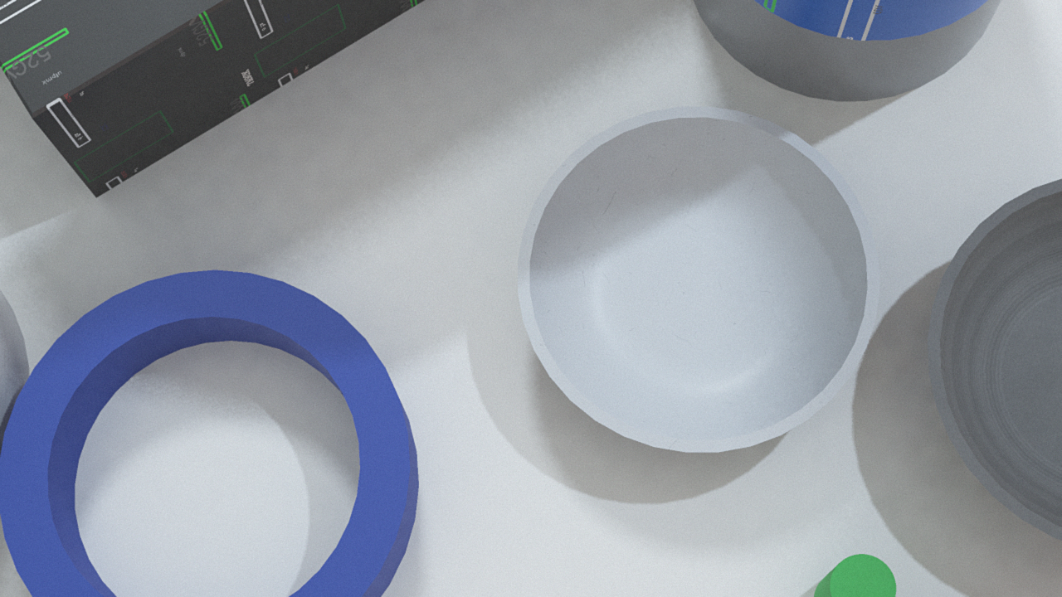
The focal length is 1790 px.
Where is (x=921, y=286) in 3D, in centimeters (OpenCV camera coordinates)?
(10.1, -0.3, 46.5)

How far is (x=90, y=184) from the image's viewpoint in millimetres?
468

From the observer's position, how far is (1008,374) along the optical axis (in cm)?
45.4

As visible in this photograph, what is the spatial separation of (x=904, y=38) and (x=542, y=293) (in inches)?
4.32

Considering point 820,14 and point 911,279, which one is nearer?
point 820,14

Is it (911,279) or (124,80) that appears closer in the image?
(124,80)

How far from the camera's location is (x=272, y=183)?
1.567 feet

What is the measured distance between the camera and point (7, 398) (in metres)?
0.447

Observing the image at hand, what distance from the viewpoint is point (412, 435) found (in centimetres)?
45.7

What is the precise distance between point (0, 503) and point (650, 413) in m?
0.160

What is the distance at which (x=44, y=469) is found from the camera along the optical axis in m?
0.434

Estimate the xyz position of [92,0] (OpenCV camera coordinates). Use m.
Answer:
(-0.105, -0.072, 0.429)

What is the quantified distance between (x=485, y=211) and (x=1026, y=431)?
150 millimetres

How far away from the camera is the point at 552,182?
17.77 inches

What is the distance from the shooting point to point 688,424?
44.4cm

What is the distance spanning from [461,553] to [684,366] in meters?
0.074

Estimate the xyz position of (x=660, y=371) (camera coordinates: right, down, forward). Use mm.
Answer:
(33, 19, 456)

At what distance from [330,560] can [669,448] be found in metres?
0.086

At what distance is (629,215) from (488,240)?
0.038m

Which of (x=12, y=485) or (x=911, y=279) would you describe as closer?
(x=12, y=485)

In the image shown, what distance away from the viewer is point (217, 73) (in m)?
0.457
